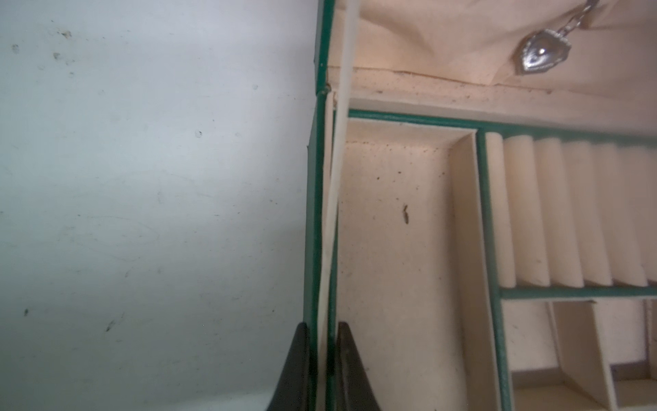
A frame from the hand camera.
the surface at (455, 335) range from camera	105 mm
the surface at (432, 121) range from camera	98 mm
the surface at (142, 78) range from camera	141 mm
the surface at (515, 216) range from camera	100 mm
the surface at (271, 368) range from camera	125 mm
